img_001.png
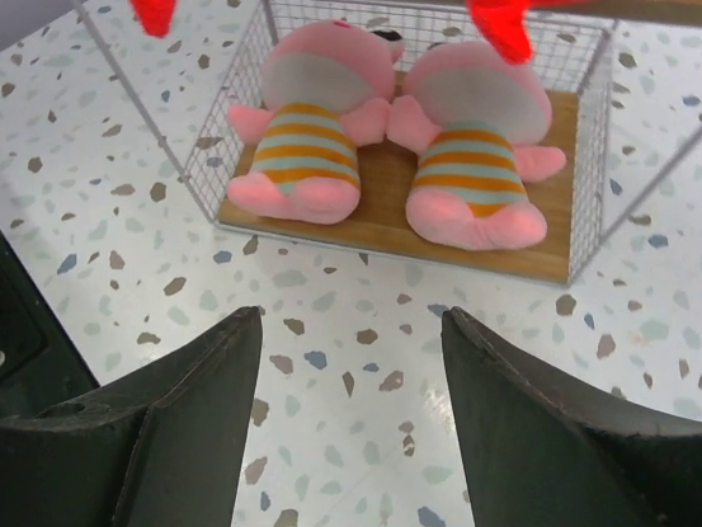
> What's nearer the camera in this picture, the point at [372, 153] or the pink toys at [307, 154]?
pink toys at [307, 154]
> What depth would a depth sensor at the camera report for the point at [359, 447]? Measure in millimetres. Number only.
355
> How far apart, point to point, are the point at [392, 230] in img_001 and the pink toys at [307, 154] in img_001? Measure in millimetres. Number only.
96
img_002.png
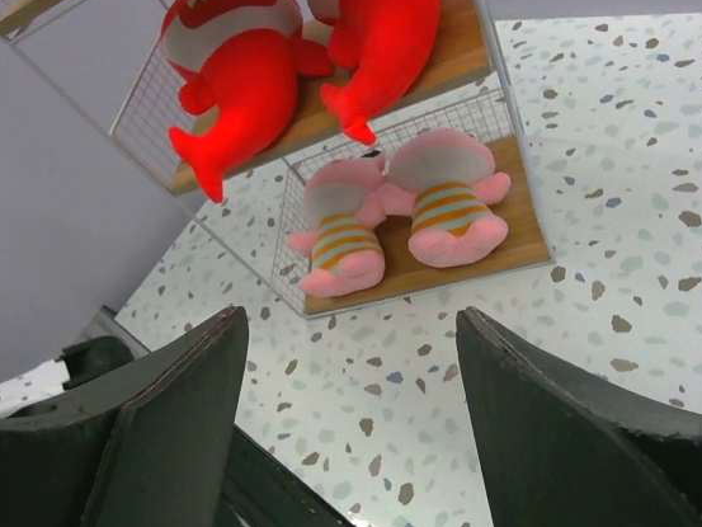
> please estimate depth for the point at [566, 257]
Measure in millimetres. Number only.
507
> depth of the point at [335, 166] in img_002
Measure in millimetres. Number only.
596
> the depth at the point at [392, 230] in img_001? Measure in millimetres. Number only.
410
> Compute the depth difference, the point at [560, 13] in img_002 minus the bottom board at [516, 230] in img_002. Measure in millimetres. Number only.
179
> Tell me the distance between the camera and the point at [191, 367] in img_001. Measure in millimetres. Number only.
97
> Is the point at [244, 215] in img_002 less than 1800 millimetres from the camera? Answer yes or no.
yes
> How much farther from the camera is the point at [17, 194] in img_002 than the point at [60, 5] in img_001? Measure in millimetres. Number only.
111
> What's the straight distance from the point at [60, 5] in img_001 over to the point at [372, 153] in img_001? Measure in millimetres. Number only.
444
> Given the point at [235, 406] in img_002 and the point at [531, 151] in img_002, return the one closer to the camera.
point at [235, 406] in img_002
